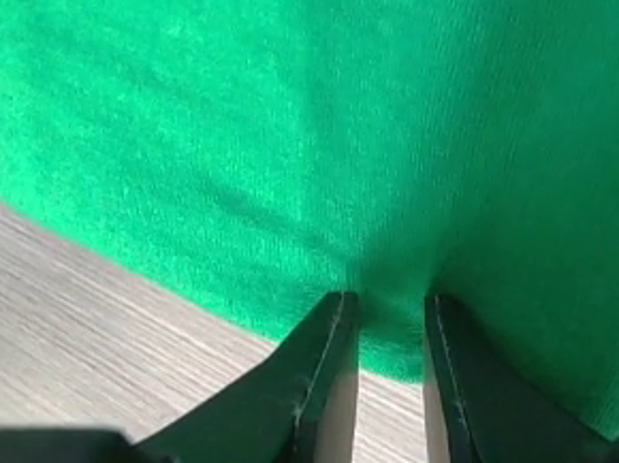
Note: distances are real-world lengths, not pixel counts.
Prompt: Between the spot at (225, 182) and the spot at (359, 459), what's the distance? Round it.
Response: The distance is about 8 cm.

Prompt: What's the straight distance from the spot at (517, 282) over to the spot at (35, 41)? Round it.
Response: About 11 cm apart.

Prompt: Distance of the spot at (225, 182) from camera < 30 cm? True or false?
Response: true

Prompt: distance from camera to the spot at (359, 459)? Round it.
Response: 20 cm.

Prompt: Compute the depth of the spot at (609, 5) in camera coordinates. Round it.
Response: About 10 cm.

